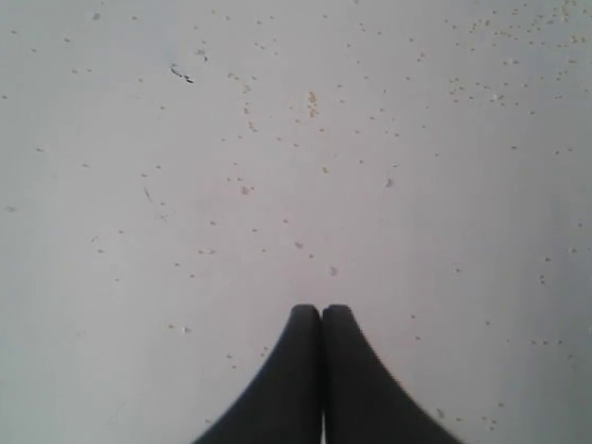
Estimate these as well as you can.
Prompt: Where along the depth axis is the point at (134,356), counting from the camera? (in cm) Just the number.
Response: 27.5

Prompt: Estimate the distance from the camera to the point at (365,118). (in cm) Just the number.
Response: 29.6

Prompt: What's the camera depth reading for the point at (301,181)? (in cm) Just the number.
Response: 29.0

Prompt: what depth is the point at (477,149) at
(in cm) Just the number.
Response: 29.5

